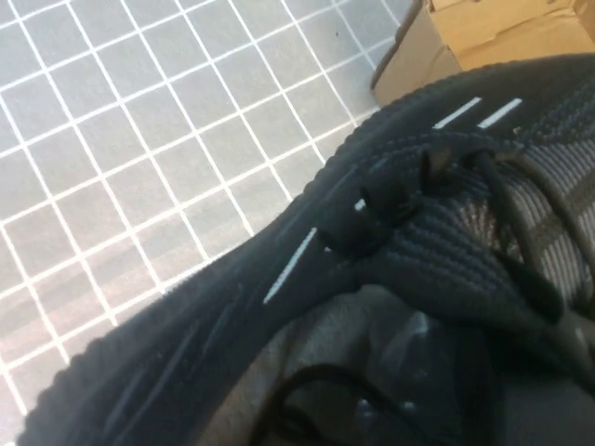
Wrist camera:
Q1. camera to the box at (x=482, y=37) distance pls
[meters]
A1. 0.461

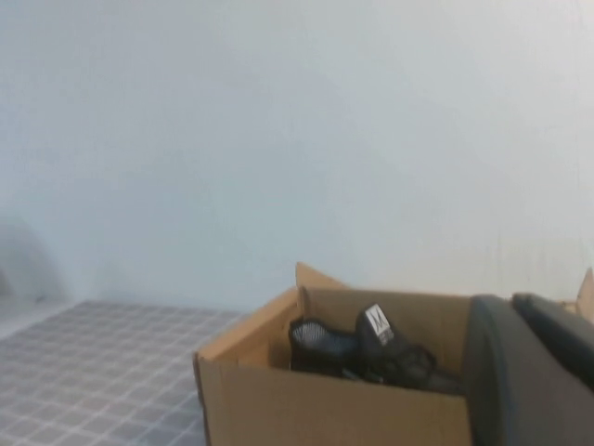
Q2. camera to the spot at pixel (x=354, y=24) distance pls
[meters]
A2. 0.735

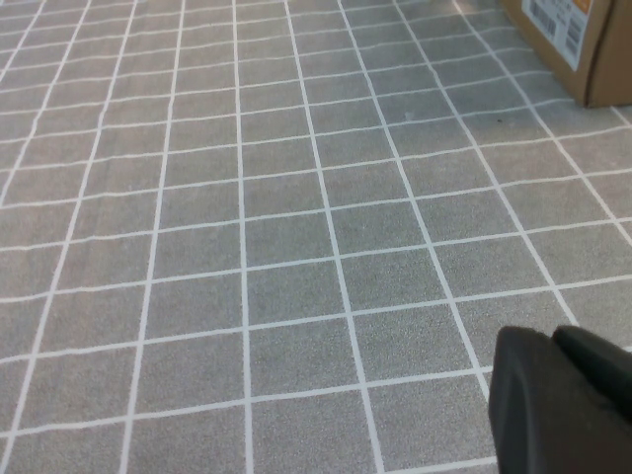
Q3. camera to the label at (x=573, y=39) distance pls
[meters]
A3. 0.387

